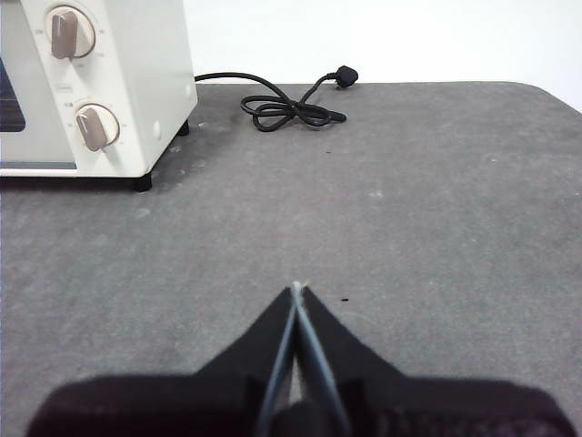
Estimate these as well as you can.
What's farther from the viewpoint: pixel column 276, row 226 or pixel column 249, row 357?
Pixel column 276, row 226.

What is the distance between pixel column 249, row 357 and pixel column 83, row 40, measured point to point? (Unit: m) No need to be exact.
0.32m.

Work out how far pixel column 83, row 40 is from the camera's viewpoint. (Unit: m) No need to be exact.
0.31m.

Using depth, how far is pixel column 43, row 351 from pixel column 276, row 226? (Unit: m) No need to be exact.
0.19m.

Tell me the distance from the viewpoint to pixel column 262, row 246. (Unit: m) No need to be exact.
0.34m.

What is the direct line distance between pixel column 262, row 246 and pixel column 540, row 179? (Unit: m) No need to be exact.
0.31m.

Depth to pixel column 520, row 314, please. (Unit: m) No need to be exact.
0.28m.

